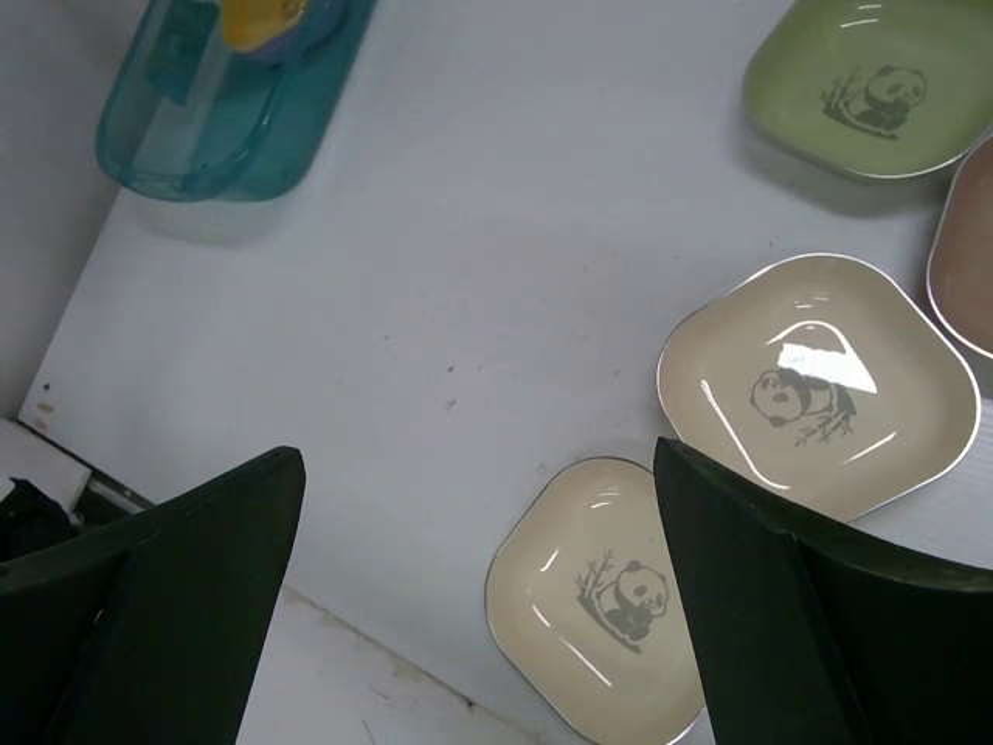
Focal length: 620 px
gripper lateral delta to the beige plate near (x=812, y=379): 192mm to the right
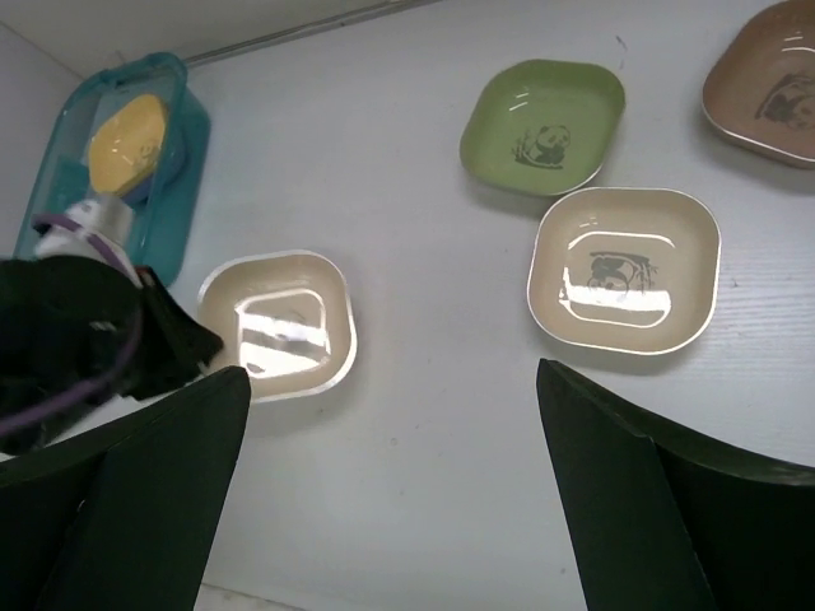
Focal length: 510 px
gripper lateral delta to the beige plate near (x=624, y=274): 193mm to the right
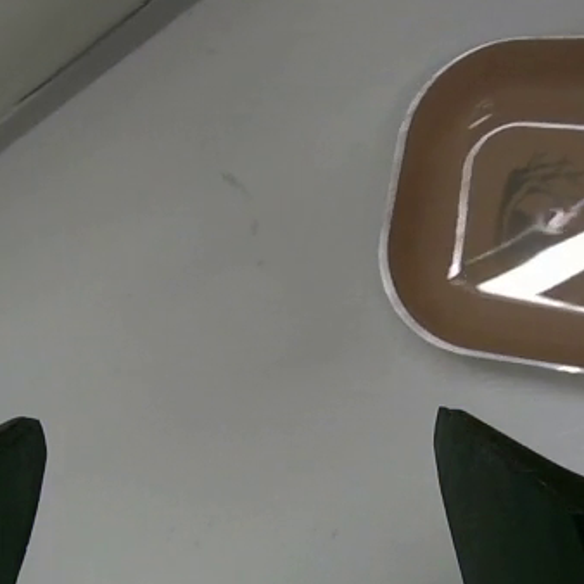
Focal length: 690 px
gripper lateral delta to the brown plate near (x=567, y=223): 149mm to the right
